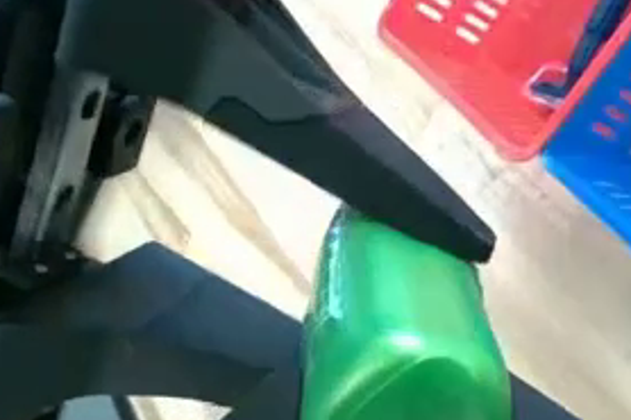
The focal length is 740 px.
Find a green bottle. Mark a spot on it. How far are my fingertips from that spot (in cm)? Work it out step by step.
Where the fingertips would meet: pixel (397, 410), depth ~ 10.9 cm
Green bottle: pixel (407, 380), depth ~ 8.0 cm
Forward = object depth - fingertip depth = 8.0 - 10.9 = -2.9 cm
Right of the fingertips ~ -0.2 cm
Down from the fingertips ~ -0.8 cm
Distance = sqrt(forward**2 + right**2 + down**2) = sqrt((-2.9)**2 + (-0.2)**2 + (-0.8)**2) = 3.0 cm
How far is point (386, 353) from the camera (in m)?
0.08
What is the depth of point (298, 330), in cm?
15.3
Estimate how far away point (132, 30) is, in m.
0.11
